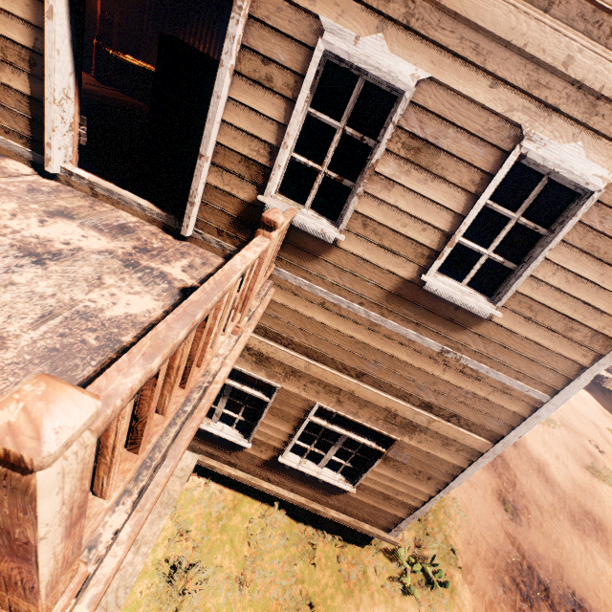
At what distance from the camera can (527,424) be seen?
4.21m

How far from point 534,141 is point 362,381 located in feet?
10.6

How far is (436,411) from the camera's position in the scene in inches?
173

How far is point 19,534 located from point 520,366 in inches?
181

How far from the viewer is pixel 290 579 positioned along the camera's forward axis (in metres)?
5.46

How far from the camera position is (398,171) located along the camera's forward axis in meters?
3.06

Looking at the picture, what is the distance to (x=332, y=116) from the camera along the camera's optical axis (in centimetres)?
972

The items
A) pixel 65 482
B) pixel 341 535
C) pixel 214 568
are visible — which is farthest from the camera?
pixel 341 535

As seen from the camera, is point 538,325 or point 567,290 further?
point 538,325

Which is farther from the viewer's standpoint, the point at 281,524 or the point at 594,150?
the point at 281,524

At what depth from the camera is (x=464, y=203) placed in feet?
10.2

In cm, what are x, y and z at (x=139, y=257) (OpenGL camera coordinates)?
(-165, 48, -303)

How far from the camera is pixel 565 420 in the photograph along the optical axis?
604 inches

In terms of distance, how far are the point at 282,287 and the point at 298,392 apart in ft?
5.63

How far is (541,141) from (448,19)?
1.31m

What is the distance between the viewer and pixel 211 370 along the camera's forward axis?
7.41ft

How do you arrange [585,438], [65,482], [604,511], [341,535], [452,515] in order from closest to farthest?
[65,482] < [341,535] < [452,515] < [604,511] < [585,438]

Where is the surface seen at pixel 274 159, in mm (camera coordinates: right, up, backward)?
(-322, 1522, -3172)

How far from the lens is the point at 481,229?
769 cm

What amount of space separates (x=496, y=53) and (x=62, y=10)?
12.8 feet

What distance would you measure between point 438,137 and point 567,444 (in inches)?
657

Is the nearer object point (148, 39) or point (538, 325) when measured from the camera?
point (538, 325)

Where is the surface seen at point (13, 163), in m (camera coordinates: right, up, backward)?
(-3.35, 1.64, -3.51)
